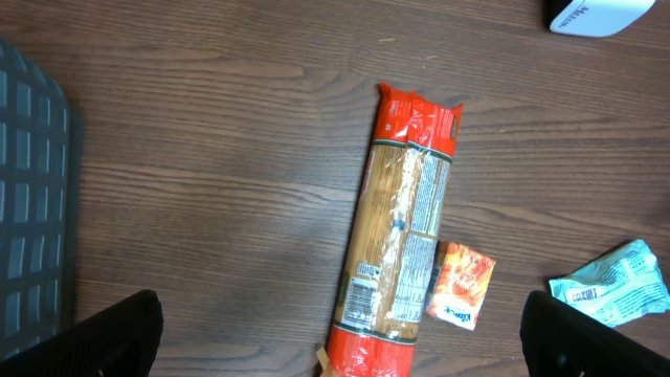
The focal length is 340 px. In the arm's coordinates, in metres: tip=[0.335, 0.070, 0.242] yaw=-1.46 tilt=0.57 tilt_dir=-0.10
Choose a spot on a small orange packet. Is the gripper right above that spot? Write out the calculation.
Small orange packet: pixel (464, 267)
Where the gripper would land: (302, 247)
Offset right in the image ≈ 0.157 m
Offset up in the image ≈ -0.016 m
Image right, in the arm's axes = (cos(yaw), sin(yaw)) = (cos(-1.46), sin(-1.46)) = (0.111, -0.994)
Image up, in the arm's axes = (-sin(yaw), cos(yaw)) = (0.994, 0.111)
Move = offset right × image right + offset up × image up = 0.157 × (0.111, -0.994) + (-0.016) × (0.994, 0.111) = (0.002, -0.158) m
Target = tip + move = (0.335, 0.070) + (0.002, -0.158) = (0.337, -0.088) m
Length of the move = √(0.002² + (-0.158)²) = 0.158 m
Lined up (within 0.02 m)? 0.158 ≥ 0.02, so no
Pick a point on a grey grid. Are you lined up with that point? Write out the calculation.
Grey grid: pixel (34, 104)
Where the gripper would land: (302, 247)
Offset right in the image ≈ -0.199 m
Offset up in the image ≈ 0.108 m
Image right, in the arm's axes = (cos(yaw), sin(yaw)) = (cos(-1.46), sin(-1.46)) = (0.111, -0.994)
Image up, in the arm's axes = (-sin(yaw), cos(yaw)) = (0.994, 0.111)
Move = offset right × image right + offset up × image up = -0.199 × (0.111, -0.994) + 0.108 × (0.994, 0.111) = (0.085, 0.210) m
Target = tip + move = (0.335, 0.070) + (0.085, 0.210) = (0.420, 0.280) m
Length of the move = √(0.085² + 0.210²) = 0.227 m
Lined up (within 0.02 m)? 0.227 ≥ 0.02, so no
